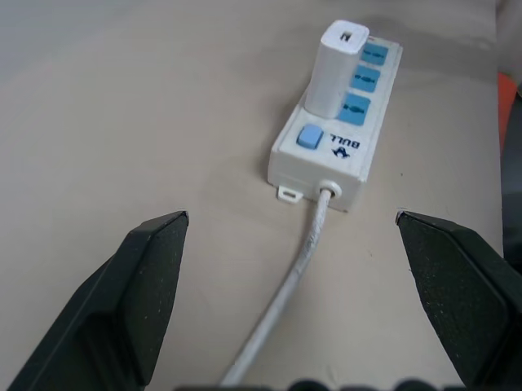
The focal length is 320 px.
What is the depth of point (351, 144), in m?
0.183
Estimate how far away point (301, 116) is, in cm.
19.5
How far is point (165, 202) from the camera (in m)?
0.194
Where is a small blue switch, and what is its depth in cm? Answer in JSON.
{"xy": [308, 137], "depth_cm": 18.0}
